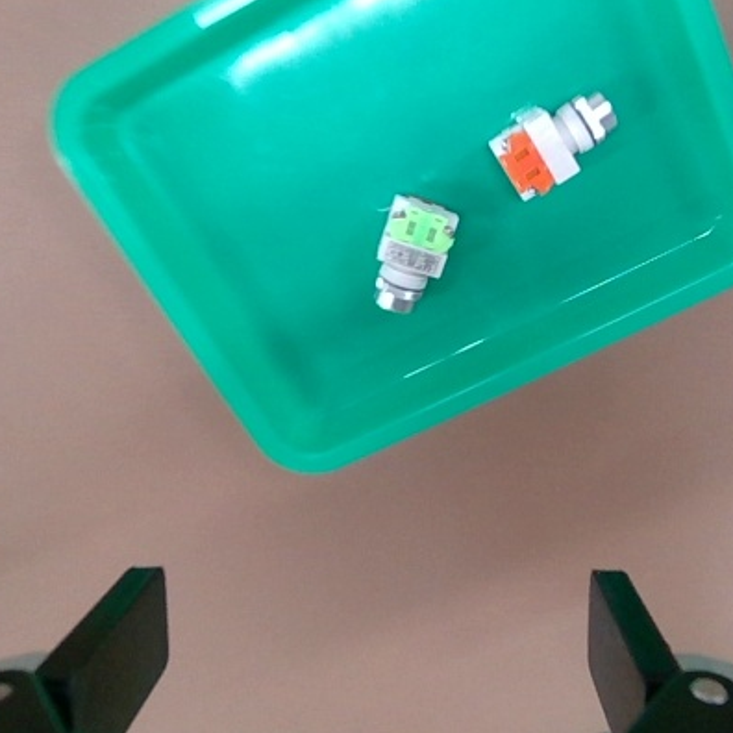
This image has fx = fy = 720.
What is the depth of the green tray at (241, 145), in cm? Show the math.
Physical span ~ 32.8 cm
Opposite edges: (146, 284), (713, 14)
Span in pixels = sqrt((713 - 146)**2 + (284 - 14)**2) = 628 px
Depth = focal length * physical span / span in pixels = 720 * 32.8 / 628 = 37.6 cm
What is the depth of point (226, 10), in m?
0.349
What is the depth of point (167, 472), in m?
0.472
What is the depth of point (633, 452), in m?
0.472
